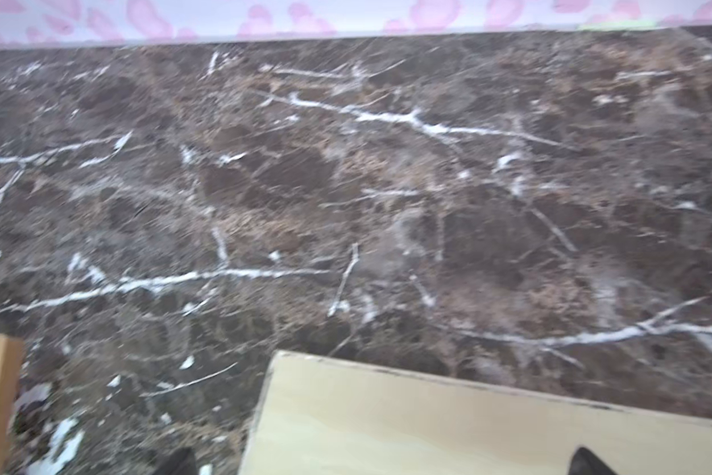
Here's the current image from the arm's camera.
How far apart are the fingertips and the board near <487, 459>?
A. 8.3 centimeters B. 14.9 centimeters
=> B.
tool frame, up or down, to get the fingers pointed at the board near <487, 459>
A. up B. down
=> B.
